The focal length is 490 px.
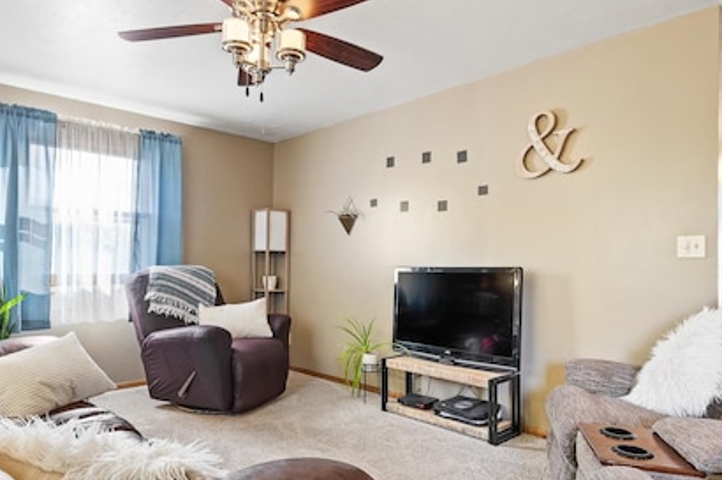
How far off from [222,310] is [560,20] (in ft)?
10.1

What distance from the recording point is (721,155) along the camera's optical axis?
278 cm

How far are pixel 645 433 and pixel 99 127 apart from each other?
14.1 ft

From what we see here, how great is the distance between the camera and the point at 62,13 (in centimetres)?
261

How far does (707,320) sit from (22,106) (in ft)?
15.2

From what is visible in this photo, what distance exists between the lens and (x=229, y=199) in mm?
5027

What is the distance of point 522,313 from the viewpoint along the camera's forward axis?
132 inches

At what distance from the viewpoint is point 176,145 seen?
4522 millimetres

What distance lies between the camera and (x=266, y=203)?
539cm

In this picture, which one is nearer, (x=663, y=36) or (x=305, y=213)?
(x=663, y=36)

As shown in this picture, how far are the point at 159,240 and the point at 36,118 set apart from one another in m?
1.35

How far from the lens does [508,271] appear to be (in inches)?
132

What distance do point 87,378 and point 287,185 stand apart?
3.49 meters

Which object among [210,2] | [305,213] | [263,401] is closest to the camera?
[210,2]

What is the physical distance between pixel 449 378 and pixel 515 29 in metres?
2.20

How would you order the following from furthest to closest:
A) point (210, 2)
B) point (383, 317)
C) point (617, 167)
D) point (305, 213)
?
point (305, 213), point (383, 317), point (617, 167), point (210, 2)

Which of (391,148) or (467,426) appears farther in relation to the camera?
(391,148)

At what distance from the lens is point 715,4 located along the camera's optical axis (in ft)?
9.05

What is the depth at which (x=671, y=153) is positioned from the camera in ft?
9.44

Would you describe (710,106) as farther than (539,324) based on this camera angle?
No

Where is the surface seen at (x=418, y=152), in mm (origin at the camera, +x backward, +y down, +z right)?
(-4095, -700, 444)

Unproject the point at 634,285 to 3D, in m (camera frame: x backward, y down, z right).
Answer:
(-2.96, 0.28, 1.57)

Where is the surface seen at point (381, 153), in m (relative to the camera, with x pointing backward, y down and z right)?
(-4.38, -0.74, 0.16)
